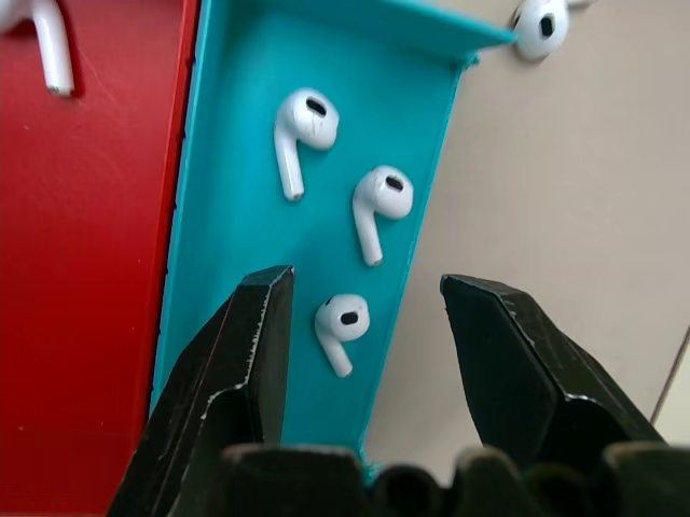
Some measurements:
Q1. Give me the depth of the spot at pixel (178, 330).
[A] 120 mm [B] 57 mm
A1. A

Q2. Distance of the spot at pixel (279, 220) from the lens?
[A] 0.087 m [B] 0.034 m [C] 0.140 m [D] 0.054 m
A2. C

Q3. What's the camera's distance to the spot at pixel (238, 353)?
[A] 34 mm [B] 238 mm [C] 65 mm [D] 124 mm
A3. C

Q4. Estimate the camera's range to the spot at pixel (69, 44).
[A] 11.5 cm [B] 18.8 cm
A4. A

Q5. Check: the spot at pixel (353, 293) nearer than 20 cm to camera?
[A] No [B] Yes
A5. B

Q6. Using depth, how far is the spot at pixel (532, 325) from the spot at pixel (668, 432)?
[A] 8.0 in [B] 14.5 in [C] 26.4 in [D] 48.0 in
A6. A

